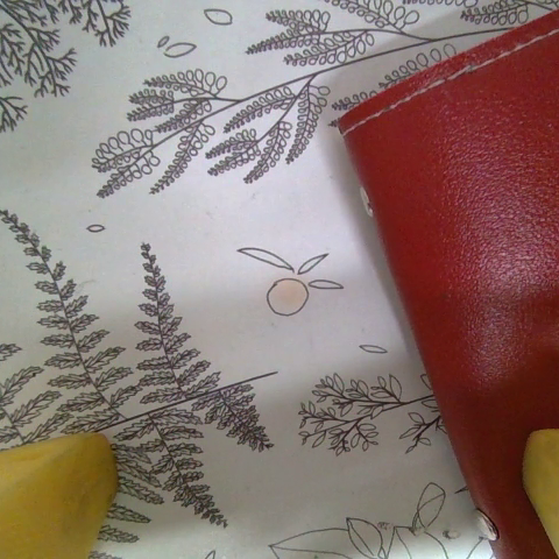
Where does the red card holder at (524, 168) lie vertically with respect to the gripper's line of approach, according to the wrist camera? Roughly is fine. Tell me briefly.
Offset is 2 inches up.
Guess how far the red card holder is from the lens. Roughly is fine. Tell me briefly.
It's roughly 3 inches from the lens.
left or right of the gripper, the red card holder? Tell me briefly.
Right, as far as I can tell.
